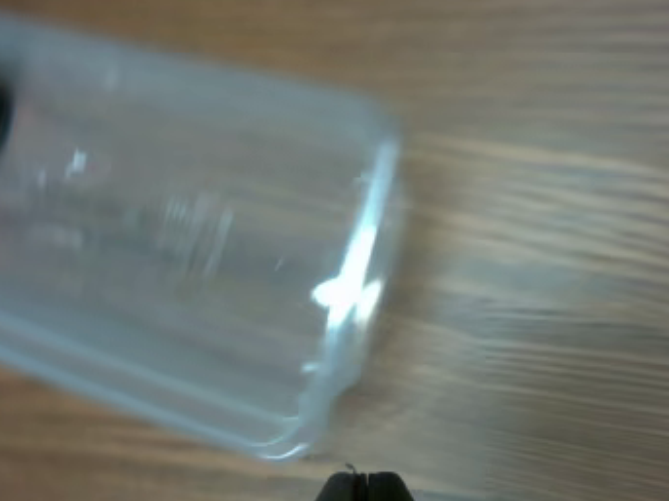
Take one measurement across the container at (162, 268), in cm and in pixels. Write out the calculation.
Actual span ≈ 19.6 cm
Edge pixels: (17, 366), (99, 37)
Apparent span = √((99 − 17)² + (366 − 37)²) = 339 px
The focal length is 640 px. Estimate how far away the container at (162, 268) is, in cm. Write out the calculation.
Distance = focal length × actual span ÷ apparent span = 640 × 19.6 ÷ 339 = 37.0 cm
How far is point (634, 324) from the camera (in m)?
0.282
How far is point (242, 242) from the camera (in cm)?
33.3
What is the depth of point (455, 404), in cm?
30.1
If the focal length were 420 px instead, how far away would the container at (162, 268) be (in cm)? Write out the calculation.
Distance = focal length × actual span ÷ apparent span = 420 × 19.6 ÷ 339 = 24.3 cm
